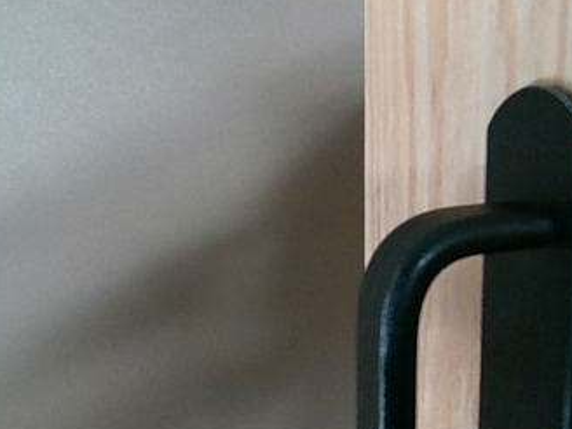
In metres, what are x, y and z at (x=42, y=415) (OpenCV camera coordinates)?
(-0.127, 0.105, 0.337)

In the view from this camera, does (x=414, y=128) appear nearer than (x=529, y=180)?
No

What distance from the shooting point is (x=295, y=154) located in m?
0.359

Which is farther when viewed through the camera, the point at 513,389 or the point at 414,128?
the point at 414,128

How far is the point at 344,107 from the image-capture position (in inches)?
14.32

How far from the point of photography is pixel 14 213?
1.054 ft

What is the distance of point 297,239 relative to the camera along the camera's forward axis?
36.6 centimetres

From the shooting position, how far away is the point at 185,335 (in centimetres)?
35.6

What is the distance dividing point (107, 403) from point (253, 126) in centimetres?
16.5

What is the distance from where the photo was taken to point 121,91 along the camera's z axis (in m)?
0.329

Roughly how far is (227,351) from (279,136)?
0.388 ft

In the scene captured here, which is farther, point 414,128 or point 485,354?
point 414,128

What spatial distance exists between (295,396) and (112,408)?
0.336 feet

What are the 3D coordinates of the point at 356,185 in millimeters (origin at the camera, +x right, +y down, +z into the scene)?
(37, -15, 372)

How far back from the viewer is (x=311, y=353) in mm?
378

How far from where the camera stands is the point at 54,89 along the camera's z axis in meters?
0.320

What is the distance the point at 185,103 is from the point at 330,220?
9.9 cm
